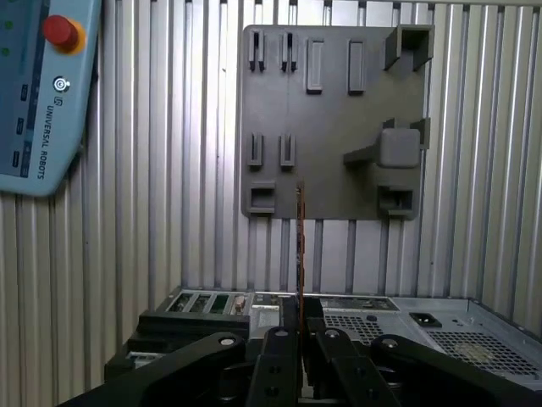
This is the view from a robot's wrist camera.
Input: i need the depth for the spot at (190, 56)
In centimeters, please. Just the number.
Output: 37.8
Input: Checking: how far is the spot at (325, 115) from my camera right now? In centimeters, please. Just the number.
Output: 37.4
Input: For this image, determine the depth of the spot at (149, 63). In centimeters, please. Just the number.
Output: 37.8
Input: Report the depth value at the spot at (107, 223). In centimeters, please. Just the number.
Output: 39.2
